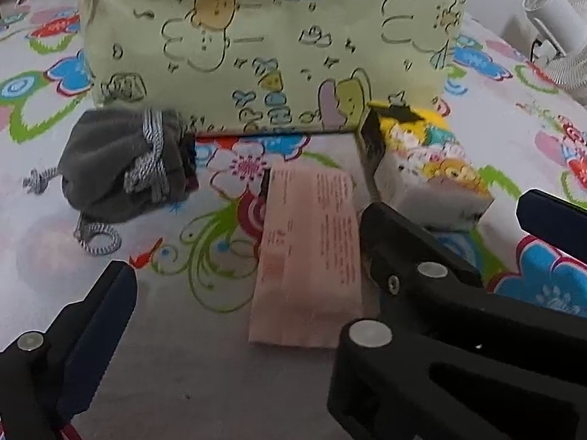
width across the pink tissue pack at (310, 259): 4.0 centimetres
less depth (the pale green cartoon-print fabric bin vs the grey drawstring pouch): The grey drawstring pouch
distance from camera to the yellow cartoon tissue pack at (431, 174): 15.1 centimetres
